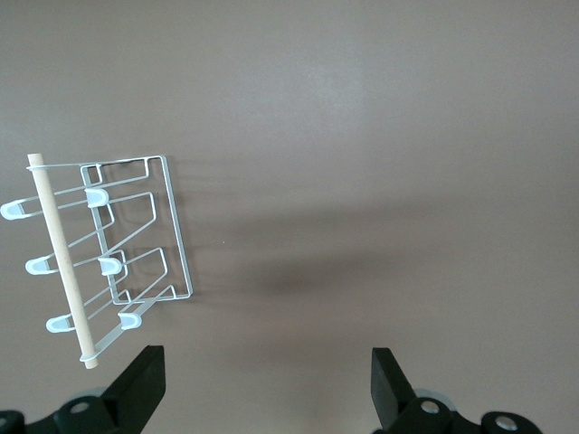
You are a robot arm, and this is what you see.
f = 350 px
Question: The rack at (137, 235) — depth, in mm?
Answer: 550 mm

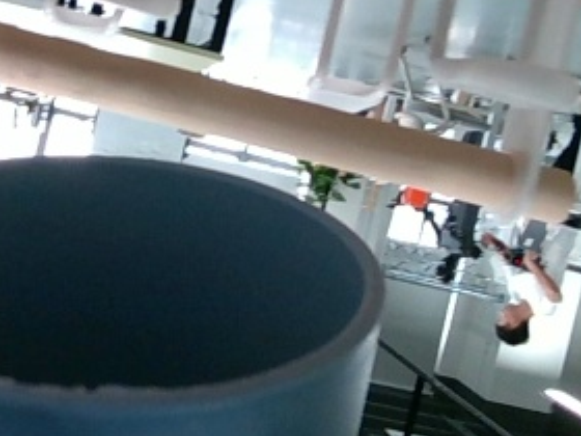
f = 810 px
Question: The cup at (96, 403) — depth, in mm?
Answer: 83 mm

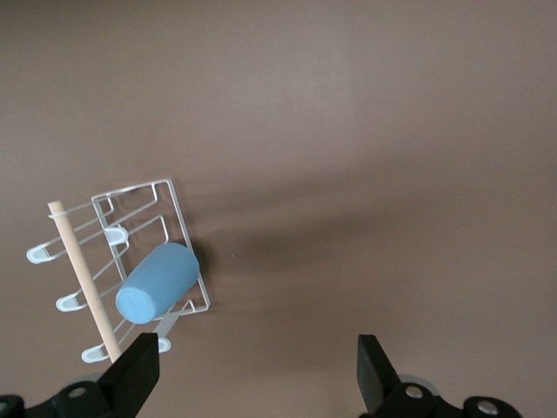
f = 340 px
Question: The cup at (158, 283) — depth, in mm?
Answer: 426 mm

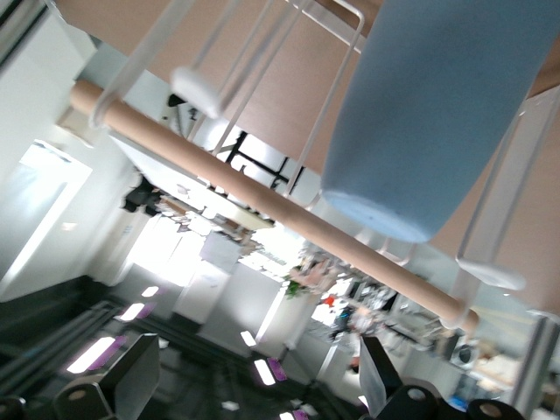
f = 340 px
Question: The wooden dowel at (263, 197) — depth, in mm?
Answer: 174 mm

